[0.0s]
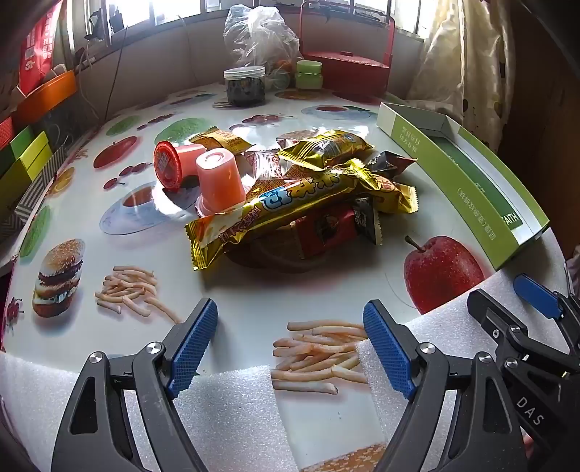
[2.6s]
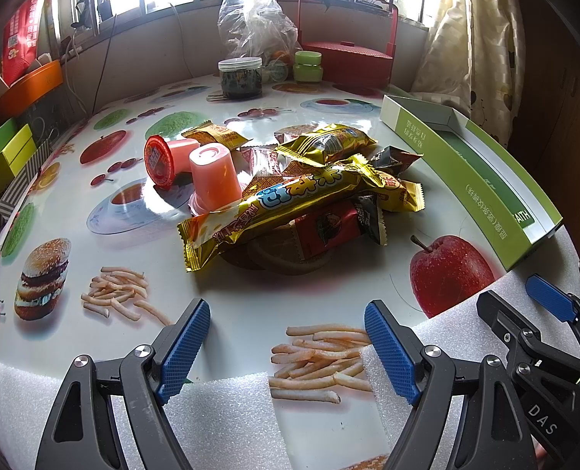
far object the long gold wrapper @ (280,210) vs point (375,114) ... Point (375,114).
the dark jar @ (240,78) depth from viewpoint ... 302 millimetres.
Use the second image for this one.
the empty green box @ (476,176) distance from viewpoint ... 154 millimetres.
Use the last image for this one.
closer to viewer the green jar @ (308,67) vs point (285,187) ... Point (285,187).
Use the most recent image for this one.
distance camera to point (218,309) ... 119 millimetres.
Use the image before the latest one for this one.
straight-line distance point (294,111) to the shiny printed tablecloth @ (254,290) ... 275 millimetres.
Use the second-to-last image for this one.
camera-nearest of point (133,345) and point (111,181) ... Point (133,345).
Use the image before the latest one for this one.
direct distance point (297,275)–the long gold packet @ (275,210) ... 41 millimetres.
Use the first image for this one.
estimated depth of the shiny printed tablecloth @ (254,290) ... 128 millimetres.
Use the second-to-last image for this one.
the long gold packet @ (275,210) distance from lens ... 132 millimetres.
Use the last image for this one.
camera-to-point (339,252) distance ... 144 millimetres.
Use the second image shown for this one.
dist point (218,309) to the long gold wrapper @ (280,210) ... 65 millimetres.
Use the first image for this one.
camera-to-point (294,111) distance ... 287 millimetres.
